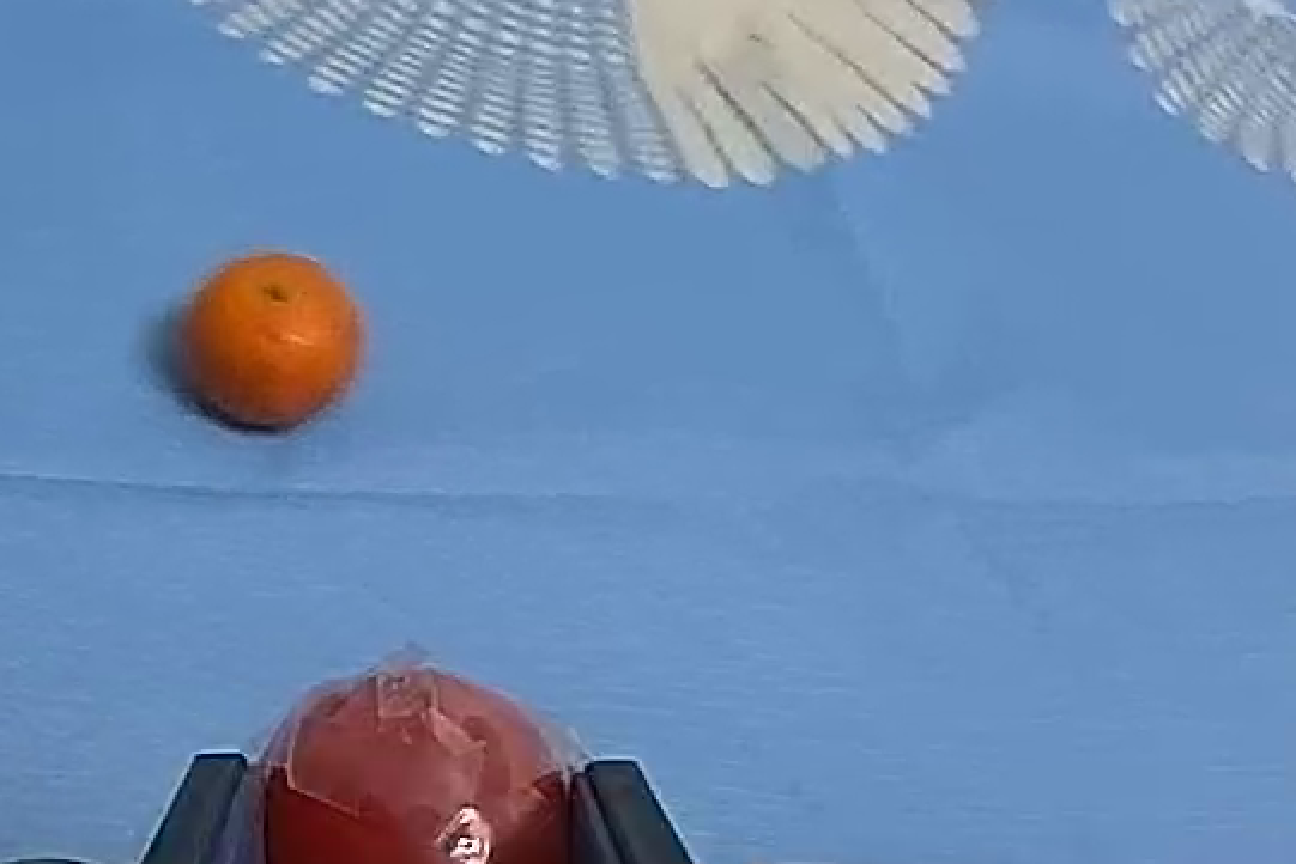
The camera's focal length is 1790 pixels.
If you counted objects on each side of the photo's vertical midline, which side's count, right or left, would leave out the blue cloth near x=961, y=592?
left
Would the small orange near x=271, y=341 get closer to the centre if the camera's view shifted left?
yes
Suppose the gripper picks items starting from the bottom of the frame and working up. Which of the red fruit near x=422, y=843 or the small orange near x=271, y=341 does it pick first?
the red fruit
